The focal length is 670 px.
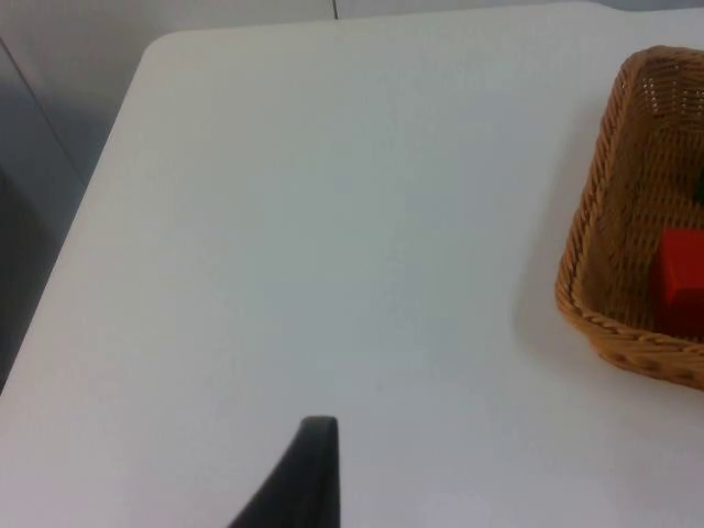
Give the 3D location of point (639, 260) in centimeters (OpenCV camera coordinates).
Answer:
(20.3, -1.2, 48.6)

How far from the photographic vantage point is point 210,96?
2.242 feet

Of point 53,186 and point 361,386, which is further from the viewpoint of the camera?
point 53,186

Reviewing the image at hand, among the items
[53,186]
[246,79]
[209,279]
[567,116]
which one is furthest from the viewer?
[53,186]

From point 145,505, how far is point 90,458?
0.179 ft

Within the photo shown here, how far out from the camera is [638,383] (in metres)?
0.439

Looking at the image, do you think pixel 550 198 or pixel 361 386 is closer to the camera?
pixel 361 386

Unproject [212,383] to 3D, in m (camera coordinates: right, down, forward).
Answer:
(-0.100, 0.074, 0.471)

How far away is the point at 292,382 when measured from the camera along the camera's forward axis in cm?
46.4

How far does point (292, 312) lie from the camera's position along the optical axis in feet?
1.645

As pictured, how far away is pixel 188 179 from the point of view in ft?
1.990

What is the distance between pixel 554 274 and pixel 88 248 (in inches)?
14.80

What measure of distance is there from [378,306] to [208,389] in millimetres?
135

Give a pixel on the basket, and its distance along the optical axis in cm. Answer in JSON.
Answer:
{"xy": [634, 220], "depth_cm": 51.0}

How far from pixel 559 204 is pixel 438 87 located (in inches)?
7.35

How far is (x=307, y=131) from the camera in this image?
0.633 meters

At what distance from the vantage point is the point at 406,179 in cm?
57.8

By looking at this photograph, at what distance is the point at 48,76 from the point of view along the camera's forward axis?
0.818 meters
